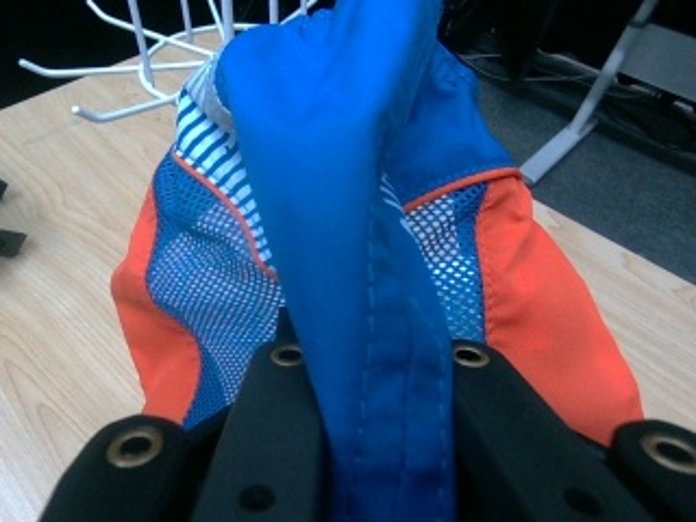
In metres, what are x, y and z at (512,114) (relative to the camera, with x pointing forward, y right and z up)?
(1.793, 0.597, 0.539)

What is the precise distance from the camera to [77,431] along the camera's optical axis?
0.31m

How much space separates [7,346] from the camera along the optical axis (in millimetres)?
344

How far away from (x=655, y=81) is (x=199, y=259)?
1.75m

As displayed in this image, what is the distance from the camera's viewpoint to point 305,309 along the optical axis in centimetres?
7.3

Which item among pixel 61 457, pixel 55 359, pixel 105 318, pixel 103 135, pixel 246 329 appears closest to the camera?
pixel 246 329

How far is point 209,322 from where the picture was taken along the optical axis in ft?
0.36

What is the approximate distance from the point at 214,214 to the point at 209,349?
33 mm

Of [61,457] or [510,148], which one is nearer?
[61,457]

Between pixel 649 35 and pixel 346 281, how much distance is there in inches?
68.21

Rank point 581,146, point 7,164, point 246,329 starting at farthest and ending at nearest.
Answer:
point 581,146, point 7,164, point 246,329

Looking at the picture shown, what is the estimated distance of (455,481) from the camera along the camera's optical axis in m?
0.07

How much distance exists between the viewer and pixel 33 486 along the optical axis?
0.29 m

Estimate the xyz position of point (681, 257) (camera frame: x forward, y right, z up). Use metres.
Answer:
(1.403, 0.925, 0.009)

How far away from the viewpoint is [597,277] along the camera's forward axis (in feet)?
1.54

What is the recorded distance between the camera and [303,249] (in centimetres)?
7.5

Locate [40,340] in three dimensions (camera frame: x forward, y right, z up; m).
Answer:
(0.351, -0.243, -0.063)

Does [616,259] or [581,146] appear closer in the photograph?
[616,259]

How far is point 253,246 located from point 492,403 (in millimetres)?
60

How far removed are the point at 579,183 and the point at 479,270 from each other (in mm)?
1631

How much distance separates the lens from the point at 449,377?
2.87 inches

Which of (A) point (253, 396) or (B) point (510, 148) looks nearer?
(A) point (253, 396)
